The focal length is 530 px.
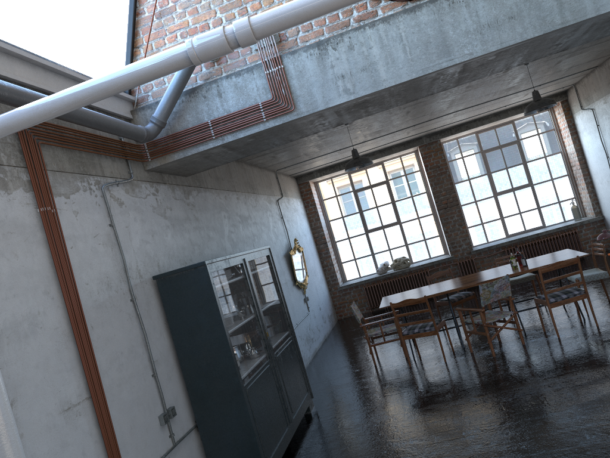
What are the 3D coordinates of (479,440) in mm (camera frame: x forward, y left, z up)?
(4854, -1607, -1940)

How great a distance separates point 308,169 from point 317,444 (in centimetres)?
814

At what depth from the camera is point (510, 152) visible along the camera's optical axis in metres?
13.6

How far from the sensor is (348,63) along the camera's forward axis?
5.24 metres

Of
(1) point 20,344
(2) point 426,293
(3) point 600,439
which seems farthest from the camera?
(2) point 426,293

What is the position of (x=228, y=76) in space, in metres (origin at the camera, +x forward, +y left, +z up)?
(5.48, 0.79, 1.58)

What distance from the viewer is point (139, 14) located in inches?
227

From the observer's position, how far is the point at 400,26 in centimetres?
513

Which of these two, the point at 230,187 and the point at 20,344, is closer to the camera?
the point at 20,344

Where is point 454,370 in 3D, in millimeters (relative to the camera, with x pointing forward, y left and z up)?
(7029, -1986, -1883)

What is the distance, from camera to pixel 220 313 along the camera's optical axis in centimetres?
503

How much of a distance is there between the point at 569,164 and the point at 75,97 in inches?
525

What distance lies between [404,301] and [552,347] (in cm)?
200

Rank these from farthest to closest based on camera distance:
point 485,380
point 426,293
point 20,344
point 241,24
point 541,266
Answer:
point 426,293
point 541,266
point 485,380
point 20,344
point 241,24

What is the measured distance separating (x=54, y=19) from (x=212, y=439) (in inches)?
160

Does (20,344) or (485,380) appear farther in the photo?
(485,380)

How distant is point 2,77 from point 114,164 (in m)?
1.36

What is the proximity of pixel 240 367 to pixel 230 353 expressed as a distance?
279mm

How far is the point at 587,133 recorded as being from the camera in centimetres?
1194

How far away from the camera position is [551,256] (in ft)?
27.1

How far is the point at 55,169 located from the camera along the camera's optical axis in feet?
13.9

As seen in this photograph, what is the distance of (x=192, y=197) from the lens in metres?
6.77

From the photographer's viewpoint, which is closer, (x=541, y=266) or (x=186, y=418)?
(x=186, y=418)
